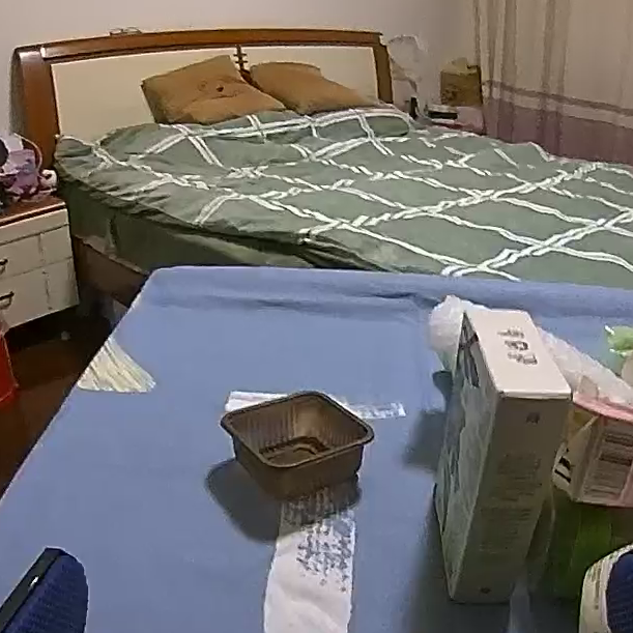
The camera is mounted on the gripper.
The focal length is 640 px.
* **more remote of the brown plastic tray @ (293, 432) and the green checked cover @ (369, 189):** the green checked cover
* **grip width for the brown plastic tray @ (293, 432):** 3.0 in
